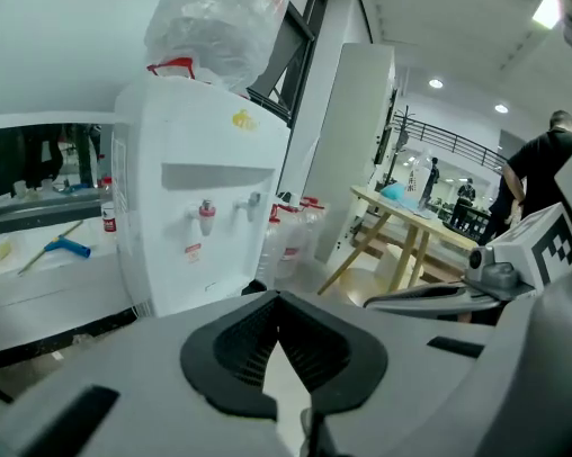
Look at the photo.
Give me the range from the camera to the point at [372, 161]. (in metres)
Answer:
Approximately 1.389 metres.
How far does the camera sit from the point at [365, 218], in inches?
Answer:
Roughly 91.6 inches.
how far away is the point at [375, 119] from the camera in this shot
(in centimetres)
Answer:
Looks like 98.9 centimetres.
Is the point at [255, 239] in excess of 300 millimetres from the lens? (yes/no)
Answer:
Yes
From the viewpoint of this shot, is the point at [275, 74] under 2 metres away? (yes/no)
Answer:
Yes
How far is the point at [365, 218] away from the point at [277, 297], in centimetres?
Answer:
250.7 centimetres or so.
